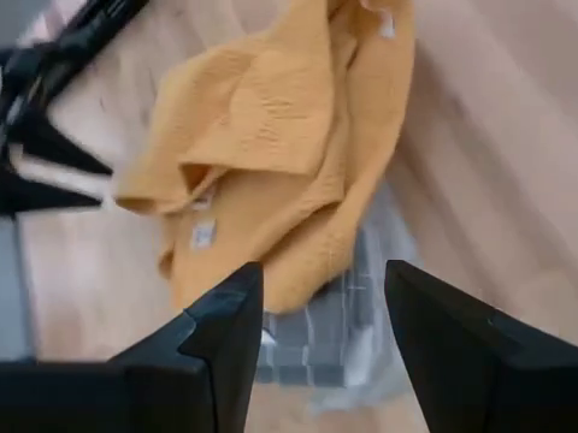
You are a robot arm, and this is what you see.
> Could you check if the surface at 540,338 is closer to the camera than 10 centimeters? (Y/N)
Y
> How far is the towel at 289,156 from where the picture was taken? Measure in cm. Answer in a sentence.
The towel at 289,156 is at a depth of 24.7 centimeters.
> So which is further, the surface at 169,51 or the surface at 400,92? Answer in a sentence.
Measured from the camera, the farther of the surface at 169,51 and the surface at 400,92 is the surface at 169,51.
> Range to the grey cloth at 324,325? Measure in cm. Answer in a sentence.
Relative to the camera, the grey cloth at 324,325 sits at a depth of 23.9 centimeters.
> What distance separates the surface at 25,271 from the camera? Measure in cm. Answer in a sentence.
In camera coordinates, the surface at 25,271 has a depth of 56.6 centimeters.
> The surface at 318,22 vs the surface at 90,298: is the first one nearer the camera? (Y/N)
Y
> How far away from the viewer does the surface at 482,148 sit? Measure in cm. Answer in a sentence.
The surface at 482,148 has a depth from the camera of 29.1 centimeters.
